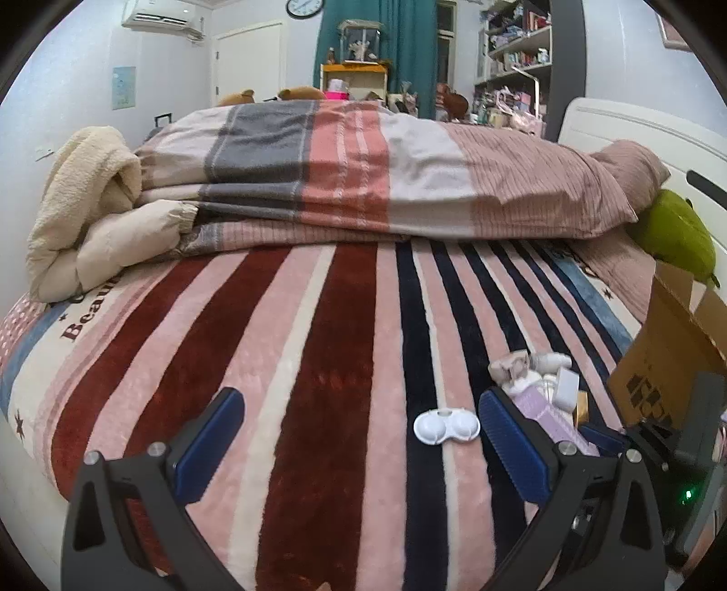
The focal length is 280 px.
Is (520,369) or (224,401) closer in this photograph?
(224,401)

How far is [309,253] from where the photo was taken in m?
0.463

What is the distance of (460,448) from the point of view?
21.0 centimetres

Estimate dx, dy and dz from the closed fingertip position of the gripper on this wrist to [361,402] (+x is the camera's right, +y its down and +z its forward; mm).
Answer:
(-1, 51, 113)

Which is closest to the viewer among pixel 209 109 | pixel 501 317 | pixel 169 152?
pixel 501 317

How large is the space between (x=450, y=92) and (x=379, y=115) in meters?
2.522

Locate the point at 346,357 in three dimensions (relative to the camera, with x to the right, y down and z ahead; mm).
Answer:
(-17, 52, 287)

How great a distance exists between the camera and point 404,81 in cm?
200.4

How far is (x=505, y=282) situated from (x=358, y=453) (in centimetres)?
37.6

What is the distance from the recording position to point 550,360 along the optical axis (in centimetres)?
27.0

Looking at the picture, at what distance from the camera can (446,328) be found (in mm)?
334

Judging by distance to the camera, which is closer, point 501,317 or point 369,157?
point 501,317

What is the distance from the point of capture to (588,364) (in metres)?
0.282

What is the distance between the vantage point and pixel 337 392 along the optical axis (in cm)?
25.1

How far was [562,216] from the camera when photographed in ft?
1.517

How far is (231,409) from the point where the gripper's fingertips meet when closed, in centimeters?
6.2

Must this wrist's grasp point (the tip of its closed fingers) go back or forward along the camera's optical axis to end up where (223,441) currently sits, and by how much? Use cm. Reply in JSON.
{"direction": "back", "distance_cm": 4.3}

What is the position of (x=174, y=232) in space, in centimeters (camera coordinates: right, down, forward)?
(-32.9, -13.2, 39.4)

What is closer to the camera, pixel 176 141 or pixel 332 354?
pixel 332 354

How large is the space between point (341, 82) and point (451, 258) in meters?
2.457

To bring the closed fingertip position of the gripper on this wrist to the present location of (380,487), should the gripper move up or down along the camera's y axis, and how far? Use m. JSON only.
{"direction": "down", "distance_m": 0.102}

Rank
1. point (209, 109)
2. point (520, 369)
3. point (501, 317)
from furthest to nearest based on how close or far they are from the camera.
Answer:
point (209, 109) → point (501, 317) → point (520, 369)

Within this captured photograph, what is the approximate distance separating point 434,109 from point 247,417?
9.655 ft

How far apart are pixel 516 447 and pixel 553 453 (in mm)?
16

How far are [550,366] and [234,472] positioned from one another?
1.119 ft

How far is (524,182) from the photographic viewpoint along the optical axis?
0.456 m

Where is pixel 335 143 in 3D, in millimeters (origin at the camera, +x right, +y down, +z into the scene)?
(-55, -327, 484)
